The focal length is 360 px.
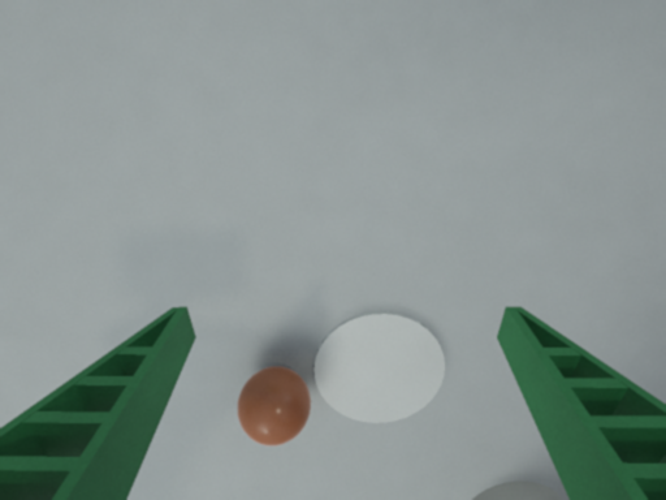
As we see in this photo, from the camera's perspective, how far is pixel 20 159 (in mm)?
216

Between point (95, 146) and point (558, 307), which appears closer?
point (95, 146)

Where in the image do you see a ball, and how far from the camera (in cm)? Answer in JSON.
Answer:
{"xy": [273, 405], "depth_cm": 22.2}

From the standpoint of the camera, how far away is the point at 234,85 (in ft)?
0.66

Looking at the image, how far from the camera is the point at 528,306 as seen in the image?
0.810 ft

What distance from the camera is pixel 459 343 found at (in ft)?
0.84

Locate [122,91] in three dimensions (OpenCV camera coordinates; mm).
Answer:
(-117, -88, 204)

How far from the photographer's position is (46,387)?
0.888ft

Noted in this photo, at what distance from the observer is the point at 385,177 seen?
219 millimetres

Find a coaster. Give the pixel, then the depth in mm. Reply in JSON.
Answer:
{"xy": [379, 366], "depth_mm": 259}

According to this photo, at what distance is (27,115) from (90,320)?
0.438 ft

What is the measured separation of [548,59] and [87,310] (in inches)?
12.71

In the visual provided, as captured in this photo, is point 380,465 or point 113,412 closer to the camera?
point 113,412

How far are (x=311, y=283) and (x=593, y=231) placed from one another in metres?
0.18

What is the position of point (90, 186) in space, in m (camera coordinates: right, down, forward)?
(-0.147, -0.038, 0.221)

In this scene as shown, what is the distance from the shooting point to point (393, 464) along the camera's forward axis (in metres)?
0.29

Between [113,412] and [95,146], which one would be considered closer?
[113,412]

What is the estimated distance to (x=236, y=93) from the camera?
0.20 m

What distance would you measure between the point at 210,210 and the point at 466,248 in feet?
0.54
